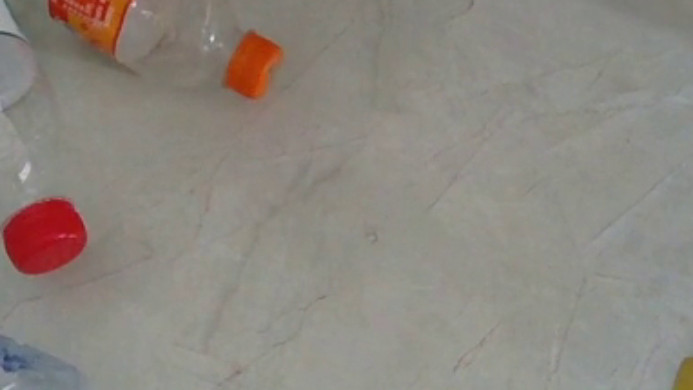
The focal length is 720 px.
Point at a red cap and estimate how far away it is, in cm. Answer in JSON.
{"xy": [44, 234], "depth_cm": 28.8}
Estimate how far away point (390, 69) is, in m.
0.393
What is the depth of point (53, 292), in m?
0.320
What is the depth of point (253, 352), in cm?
31.4
